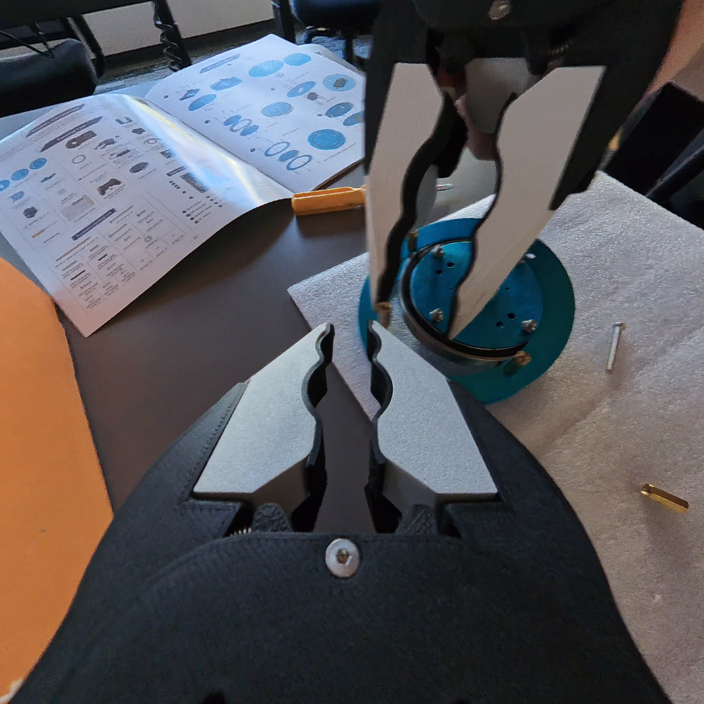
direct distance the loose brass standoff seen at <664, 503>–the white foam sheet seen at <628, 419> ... 1.7 inches
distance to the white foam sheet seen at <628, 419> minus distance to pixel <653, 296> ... -1.5 inches
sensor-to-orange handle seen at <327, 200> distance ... 9.9 inches
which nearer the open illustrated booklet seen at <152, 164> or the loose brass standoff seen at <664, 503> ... the loose brass standoff
